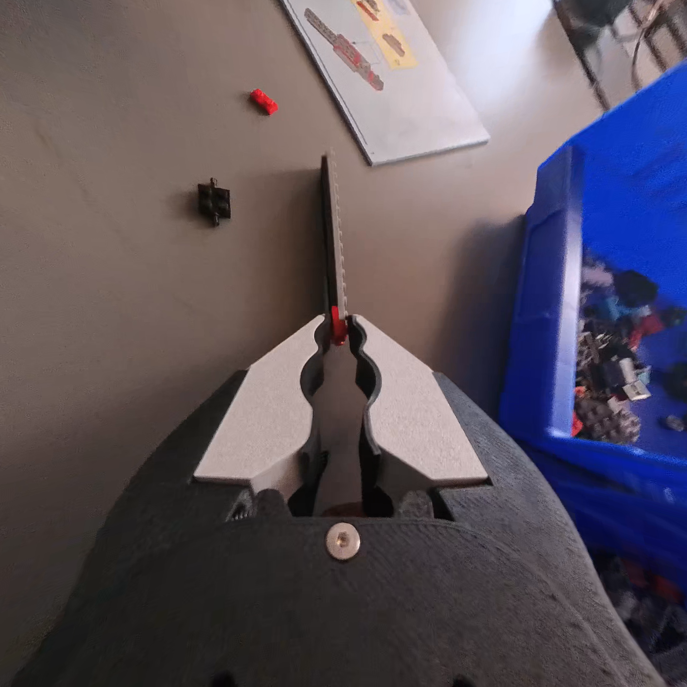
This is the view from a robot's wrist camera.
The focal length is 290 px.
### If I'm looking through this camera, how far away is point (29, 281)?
about 13 cm

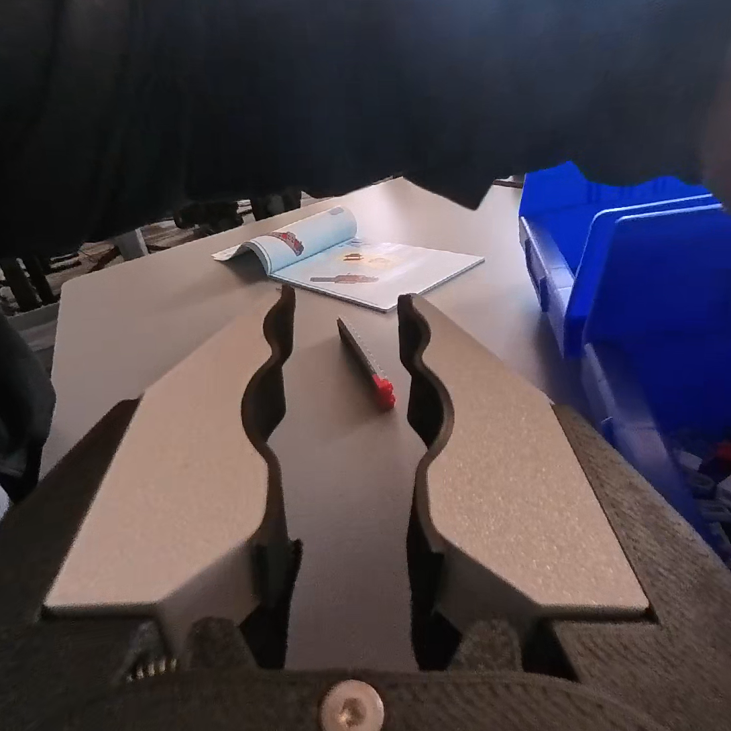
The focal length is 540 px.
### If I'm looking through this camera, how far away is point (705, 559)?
about 7 cm

